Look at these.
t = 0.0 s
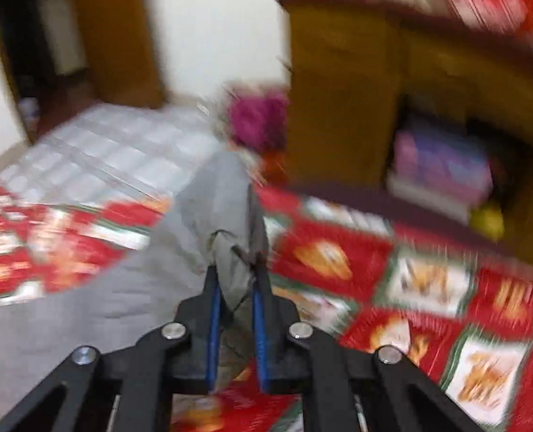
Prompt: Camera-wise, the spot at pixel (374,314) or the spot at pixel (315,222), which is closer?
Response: The spot at pixel (374,314).

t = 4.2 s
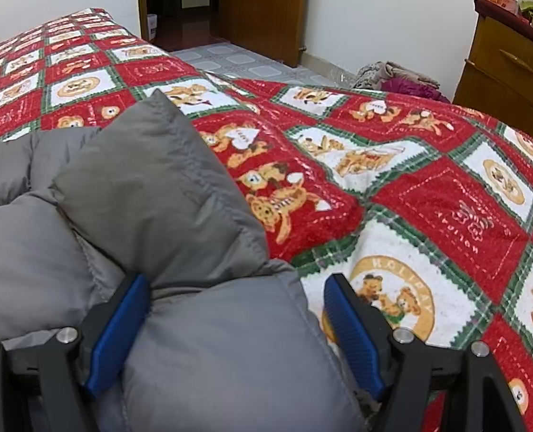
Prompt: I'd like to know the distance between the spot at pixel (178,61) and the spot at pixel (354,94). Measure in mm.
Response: 212 millimetres.

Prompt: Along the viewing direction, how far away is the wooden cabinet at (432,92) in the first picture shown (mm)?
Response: 520 millimetres.

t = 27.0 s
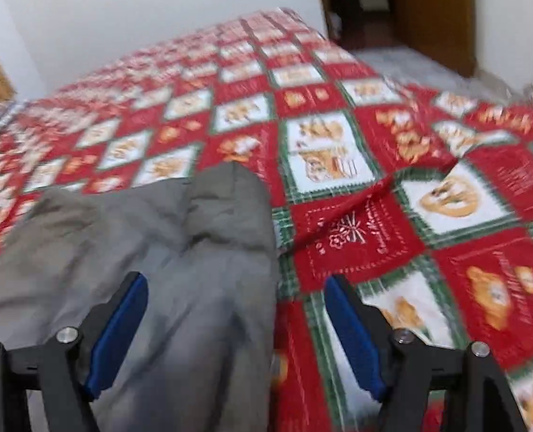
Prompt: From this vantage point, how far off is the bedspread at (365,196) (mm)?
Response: 240 millimetres.

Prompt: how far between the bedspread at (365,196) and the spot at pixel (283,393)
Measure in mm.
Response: 167 millimetres.

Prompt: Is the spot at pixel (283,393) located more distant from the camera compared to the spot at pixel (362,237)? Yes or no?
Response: No.

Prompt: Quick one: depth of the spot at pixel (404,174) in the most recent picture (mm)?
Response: 249 millimetres.

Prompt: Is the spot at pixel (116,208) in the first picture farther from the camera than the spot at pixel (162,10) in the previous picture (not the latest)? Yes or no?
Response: No.

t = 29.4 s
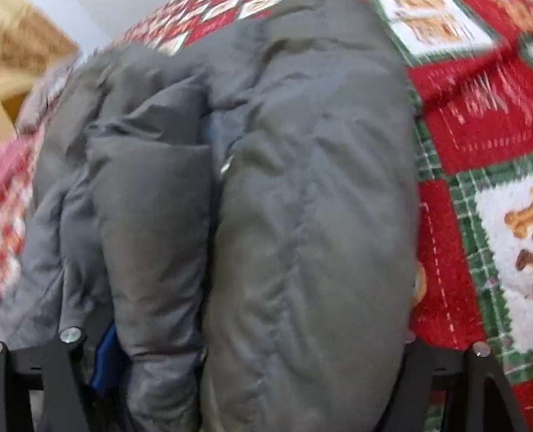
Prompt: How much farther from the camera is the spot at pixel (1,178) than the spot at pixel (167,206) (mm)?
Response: 597 millimetres.

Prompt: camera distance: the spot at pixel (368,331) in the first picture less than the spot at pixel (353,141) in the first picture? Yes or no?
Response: Yes.

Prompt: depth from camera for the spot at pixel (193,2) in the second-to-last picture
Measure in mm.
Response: 1559 millimetres.

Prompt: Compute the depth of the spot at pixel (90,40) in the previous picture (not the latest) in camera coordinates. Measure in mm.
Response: 1579 millimetres.

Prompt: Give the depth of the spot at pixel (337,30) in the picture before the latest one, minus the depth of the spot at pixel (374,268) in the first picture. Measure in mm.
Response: 1817 millimetres.

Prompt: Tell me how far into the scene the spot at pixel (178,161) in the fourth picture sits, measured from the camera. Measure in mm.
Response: 95 millimetres.

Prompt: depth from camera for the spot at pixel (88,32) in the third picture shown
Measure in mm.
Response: 1535 millimetres.

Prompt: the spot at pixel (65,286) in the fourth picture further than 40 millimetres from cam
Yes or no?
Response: Yes.

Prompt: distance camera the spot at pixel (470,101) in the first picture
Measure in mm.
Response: 496 millimetres.

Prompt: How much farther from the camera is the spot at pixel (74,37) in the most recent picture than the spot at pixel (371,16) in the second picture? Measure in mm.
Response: 344 millimetres.

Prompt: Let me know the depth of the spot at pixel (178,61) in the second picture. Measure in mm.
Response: 306 millimetres.

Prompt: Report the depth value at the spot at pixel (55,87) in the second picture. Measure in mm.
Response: 245 millimetres.

